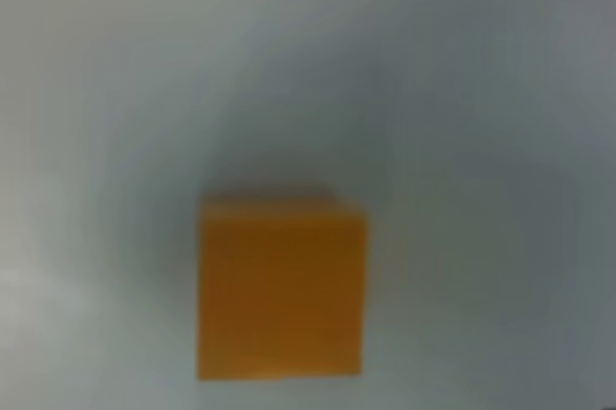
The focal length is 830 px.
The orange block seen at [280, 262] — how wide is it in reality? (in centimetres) 3.8 cm
